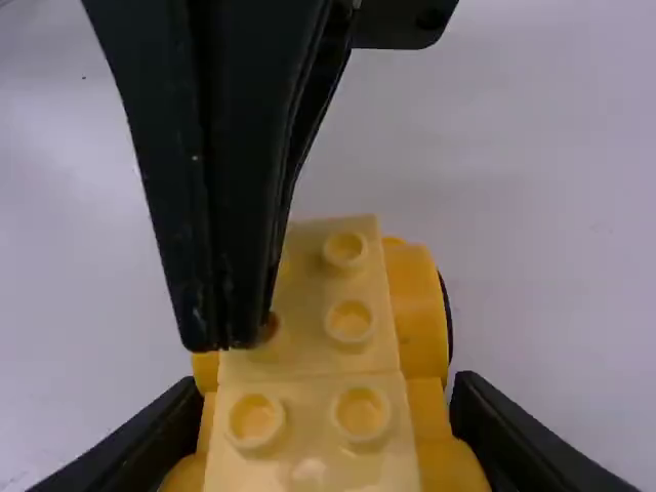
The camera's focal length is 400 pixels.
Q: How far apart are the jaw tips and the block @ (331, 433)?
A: 3.3cm from the fingertips.
